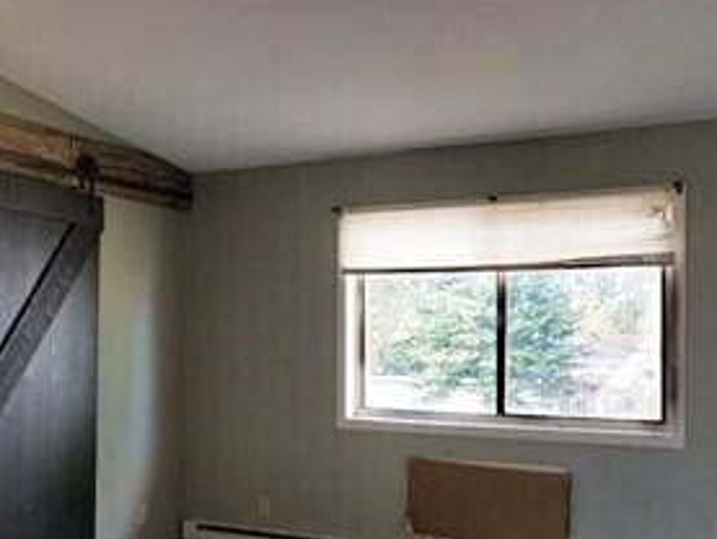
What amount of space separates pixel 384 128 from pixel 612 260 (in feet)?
4.45

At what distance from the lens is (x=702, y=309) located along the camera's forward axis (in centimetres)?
428

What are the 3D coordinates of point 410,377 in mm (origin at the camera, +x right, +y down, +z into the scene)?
(295, 634, 5069)

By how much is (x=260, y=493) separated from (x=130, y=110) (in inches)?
94.5

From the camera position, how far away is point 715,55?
373cm

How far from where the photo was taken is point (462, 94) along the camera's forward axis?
166 inches

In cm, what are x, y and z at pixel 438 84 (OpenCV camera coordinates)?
(36, -84, 411)

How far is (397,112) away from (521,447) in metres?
1.85

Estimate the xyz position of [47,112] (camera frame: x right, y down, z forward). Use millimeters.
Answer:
(-1639, -815, 4580)

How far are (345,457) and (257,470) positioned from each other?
617 mm

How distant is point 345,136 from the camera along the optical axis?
4865mm

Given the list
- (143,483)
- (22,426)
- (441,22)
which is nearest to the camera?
(441,22)

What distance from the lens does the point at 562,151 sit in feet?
15.3

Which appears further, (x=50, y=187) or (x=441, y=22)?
(x=50, y=187)

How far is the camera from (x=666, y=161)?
442 centimetres

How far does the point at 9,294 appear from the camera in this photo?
14.0ft

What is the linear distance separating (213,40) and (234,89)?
20.8 inches

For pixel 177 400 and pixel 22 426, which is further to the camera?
pixel 177 400

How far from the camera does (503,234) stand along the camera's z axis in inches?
187

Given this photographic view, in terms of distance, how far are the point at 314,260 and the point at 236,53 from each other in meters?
1.63

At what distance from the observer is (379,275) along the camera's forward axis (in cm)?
515

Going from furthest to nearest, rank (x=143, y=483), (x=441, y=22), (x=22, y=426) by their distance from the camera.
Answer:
(x=143, y=483), (x=22, y=426), (x=441, y=22)

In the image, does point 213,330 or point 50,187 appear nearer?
point 50,187
